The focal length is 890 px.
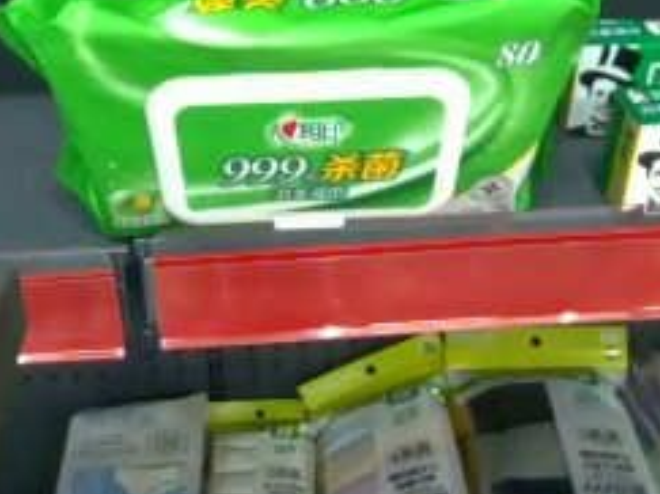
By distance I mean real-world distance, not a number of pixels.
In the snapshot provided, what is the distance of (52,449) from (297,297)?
51.7 centimetres

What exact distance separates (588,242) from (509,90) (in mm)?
85

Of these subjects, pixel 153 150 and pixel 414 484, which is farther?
pixel 414 484

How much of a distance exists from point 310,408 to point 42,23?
53.6cm

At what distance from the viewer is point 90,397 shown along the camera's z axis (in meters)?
0.816

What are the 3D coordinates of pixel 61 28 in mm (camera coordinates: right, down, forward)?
(-93, -74, 307)

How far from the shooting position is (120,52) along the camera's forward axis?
0.310 metres

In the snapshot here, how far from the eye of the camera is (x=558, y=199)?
15.24 inches

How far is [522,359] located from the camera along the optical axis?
0.743m

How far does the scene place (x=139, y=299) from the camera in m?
0.385

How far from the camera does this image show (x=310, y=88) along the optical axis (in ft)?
1.044

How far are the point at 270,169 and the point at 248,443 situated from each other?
47.8 centimetres

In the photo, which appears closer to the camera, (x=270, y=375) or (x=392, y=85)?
(x=392, y=85)

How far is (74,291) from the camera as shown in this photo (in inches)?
14.86

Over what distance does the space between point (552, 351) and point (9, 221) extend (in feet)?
1.590

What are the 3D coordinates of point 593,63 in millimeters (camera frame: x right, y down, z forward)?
(115, -80, 412)

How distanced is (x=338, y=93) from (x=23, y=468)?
60.1 cm

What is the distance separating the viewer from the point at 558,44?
32.2 cm

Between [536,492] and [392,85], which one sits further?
[536,492]

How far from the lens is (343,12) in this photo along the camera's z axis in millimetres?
317

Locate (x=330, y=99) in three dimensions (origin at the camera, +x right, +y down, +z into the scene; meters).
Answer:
(-0.002, -0.051, 0.321)
